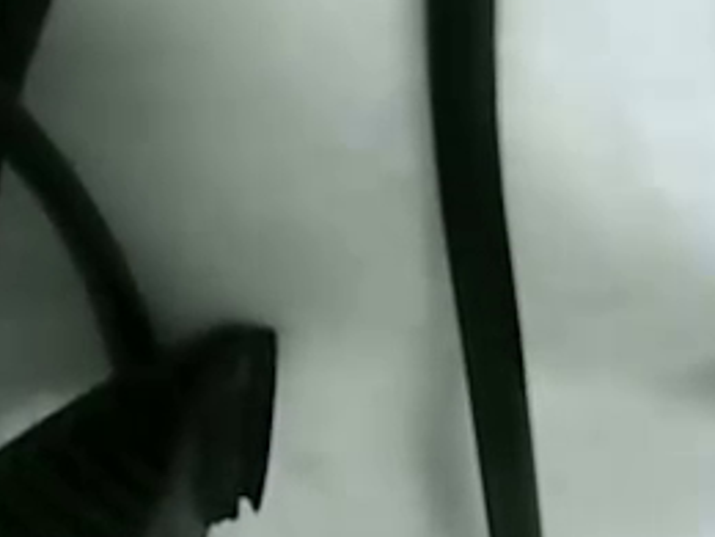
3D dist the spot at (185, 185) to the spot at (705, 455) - 66 mm
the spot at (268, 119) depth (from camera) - 110 mm
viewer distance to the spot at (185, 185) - 115 mm
